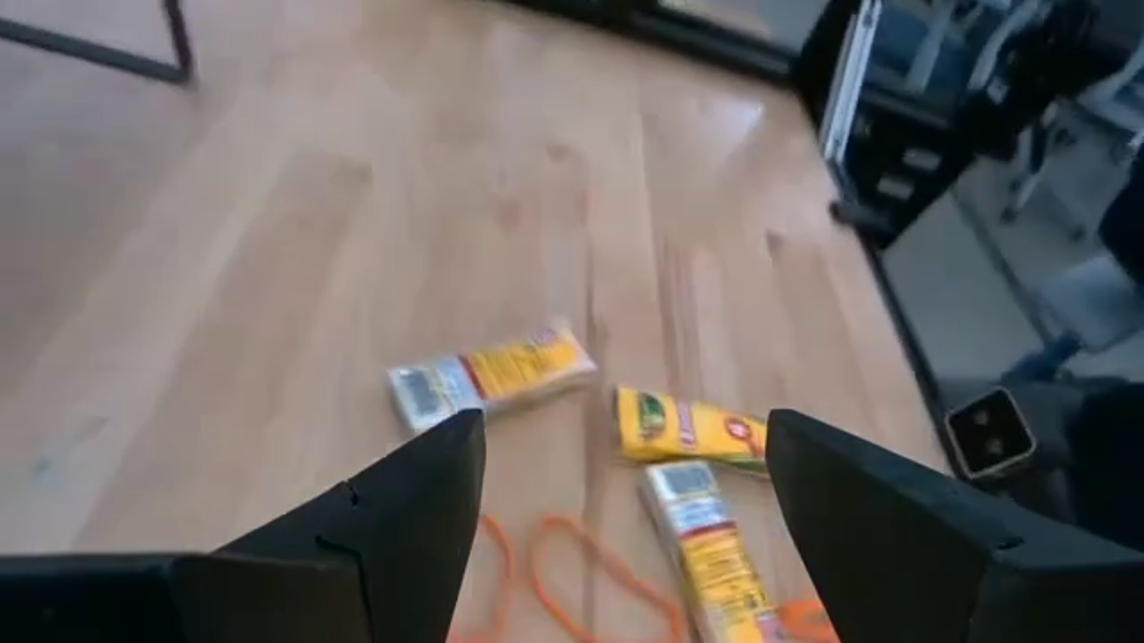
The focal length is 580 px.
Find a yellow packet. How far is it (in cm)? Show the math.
Position in the image: (503, 375)
Endpoints: (398, 403), (585, 351)
Size in the image = √((585 − 398)² + (403 − 351)²) = 194 px
Real size ≈ 9.2 cm
Distance = focal length × real size ÷ size in the image = 580 × 9.2 ÷ 194 = 27.5 cm
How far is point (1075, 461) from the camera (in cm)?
33.2
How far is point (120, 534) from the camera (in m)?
0.205
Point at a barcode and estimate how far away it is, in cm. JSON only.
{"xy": [415, 381], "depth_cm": 25.6}
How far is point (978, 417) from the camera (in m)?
0.337
